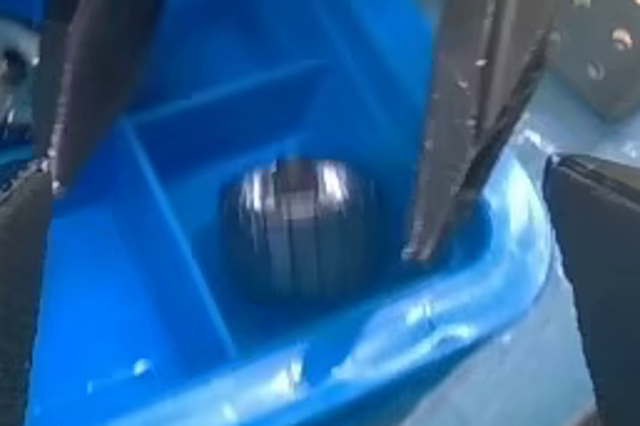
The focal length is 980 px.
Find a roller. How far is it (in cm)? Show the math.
Pixel: (282, 222)
Edges: (222, 229), (377, 229)
Size in pixels = 377 - 222 = 155 px
Physical size ≈ 3.3 cm
Distance from the camera = focal length * physical size / size in pixels = 980 * 3.3 / 155 = 20.9 cm
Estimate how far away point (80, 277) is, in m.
0.211
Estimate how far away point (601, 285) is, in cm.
9.3
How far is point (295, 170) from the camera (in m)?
0.207
